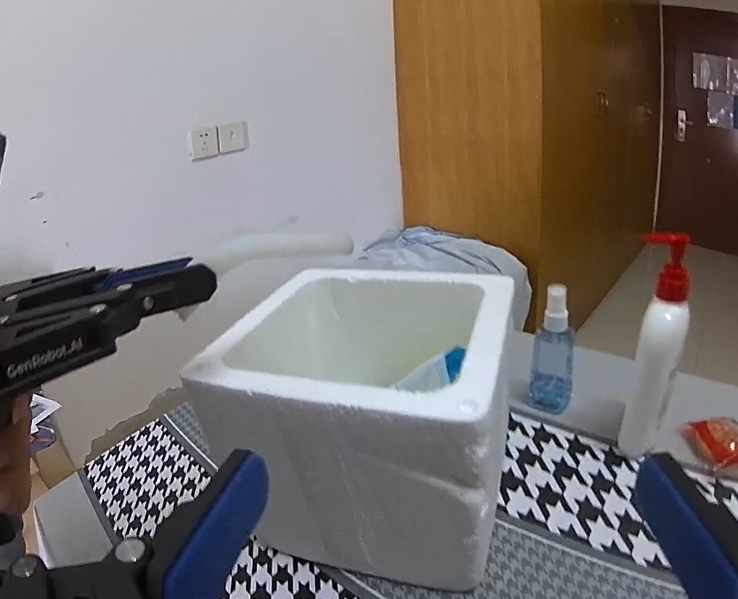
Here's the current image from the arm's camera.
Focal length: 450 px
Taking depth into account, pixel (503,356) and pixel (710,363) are 197.6 cm apart.
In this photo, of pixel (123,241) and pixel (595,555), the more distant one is pixel (123,241).
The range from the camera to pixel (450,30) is 133.6 cm.
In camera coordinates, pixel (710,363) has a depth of 155.7 cm.
